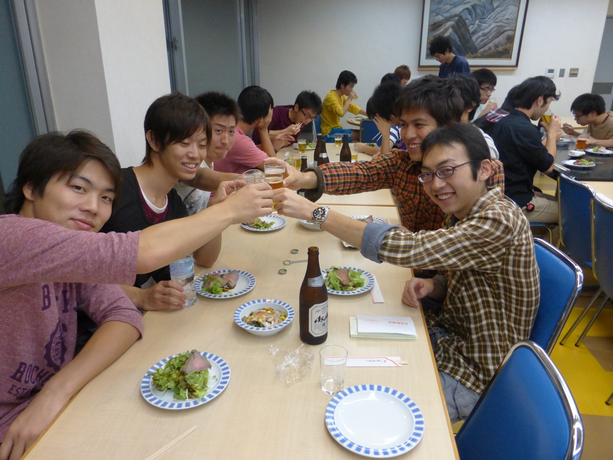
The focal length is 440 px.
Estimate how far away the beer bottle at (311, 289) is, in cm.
122.1
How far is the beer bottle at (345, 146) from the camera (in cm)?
294.6
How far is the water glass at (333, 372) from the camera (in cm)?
105.6
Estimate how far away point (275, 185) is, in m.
1.377
